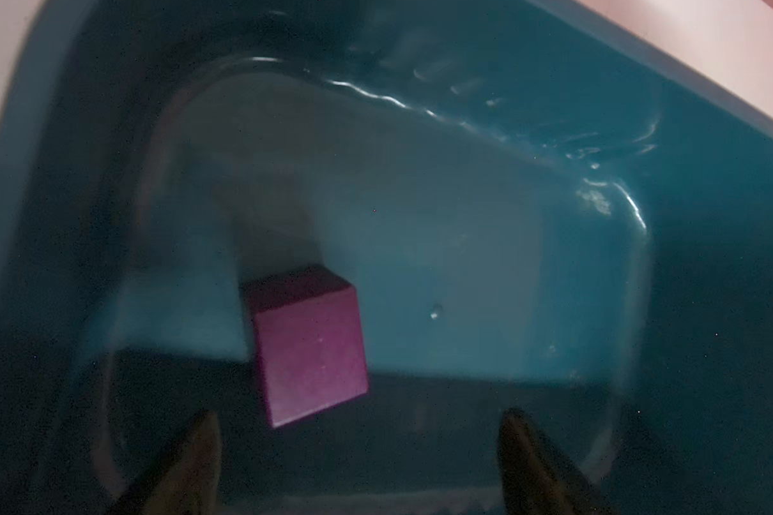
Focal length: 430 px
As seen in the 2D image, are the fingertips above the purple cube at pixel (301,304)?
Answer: no
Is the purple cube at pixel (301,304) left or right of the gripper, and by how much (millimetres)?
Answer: left 14
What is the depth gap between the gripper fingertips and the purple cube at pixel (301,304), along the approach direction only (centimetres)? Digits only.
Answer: 2.4
